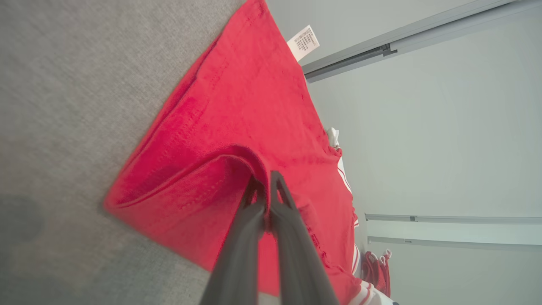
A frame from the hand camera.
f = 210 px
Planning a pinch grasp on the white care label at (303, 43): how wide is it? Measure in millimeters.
The span of the white care label at (303, 43) from edge to edge is 31 millimeters.

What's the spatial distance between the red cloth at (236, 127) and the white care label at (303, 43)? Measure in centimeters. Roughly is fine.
Straight-line distance, the red cloth at (236, 127) to the white care label at (303, 43): 14 centimeters.

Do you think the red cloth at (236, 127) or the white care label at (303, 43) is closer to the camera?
In the comparison between the red cloth at (236, 127) and the white care label at (303, 43), the closer to the camera is the red cloth.

